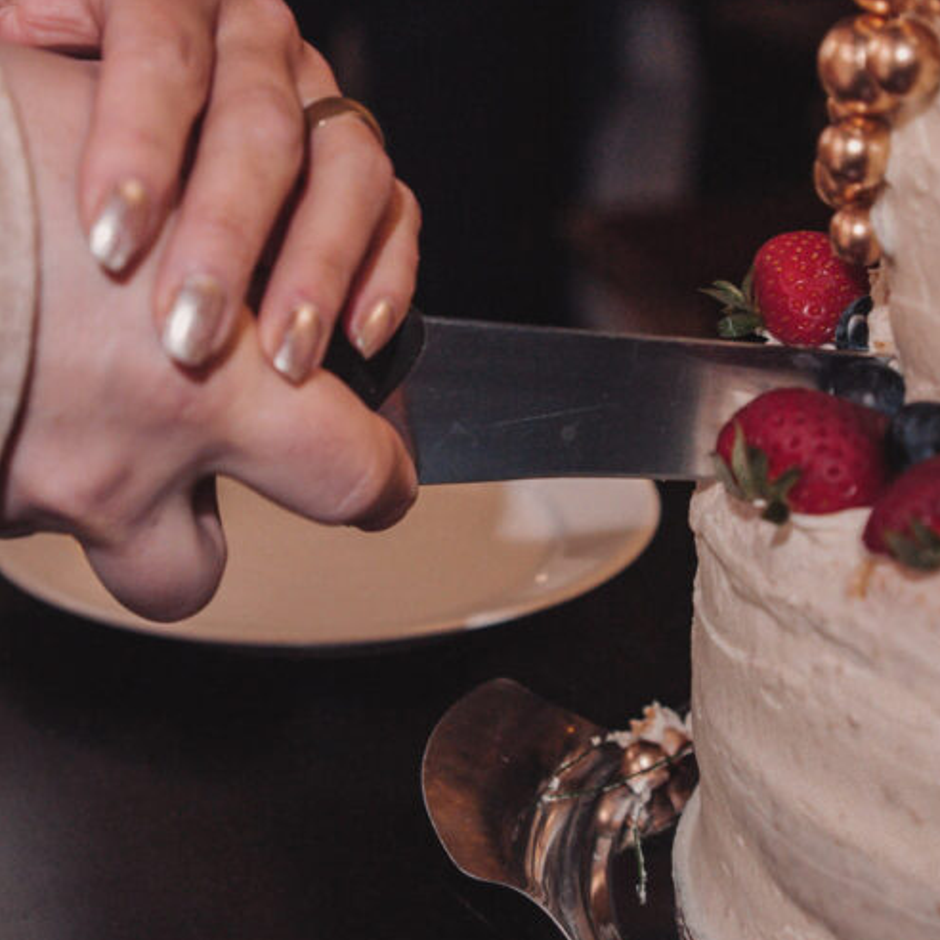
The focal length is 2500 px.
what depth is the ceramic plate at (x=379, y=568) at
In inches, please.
~33.6 in
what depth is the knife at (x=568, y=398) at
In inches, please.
~24.0 in
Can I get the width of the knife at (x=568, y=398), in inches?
~1.4 in
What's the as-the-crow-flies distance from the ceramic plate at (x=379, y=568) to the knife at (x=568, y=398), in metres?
~0.256 m
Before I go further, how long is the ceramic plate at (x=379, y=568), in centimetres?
~22.1 cm
